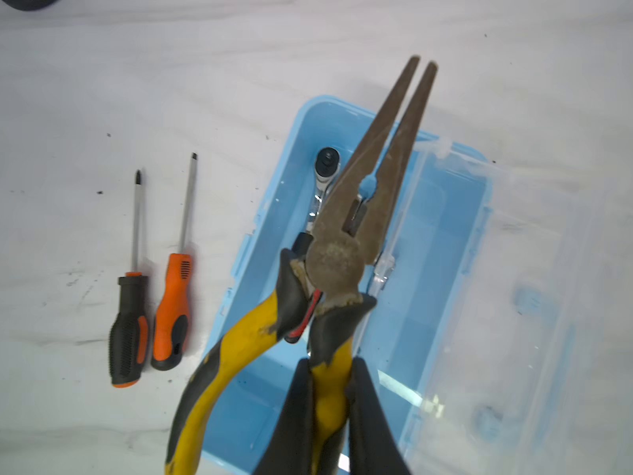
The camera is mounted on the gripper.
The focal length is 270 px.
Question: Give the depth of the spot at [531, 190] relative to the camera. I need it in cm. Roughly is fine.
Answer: 25

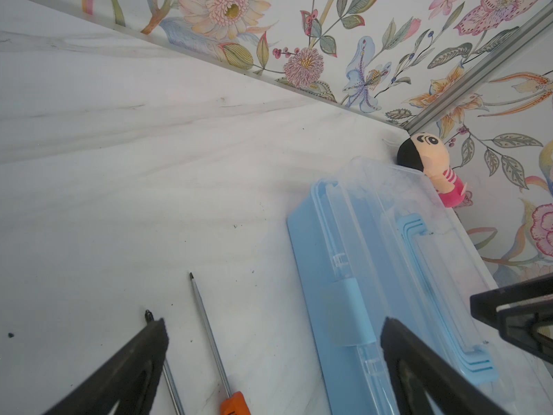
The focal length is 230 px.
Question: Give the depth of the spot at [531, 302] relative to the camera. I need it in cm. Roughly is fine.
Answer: 17

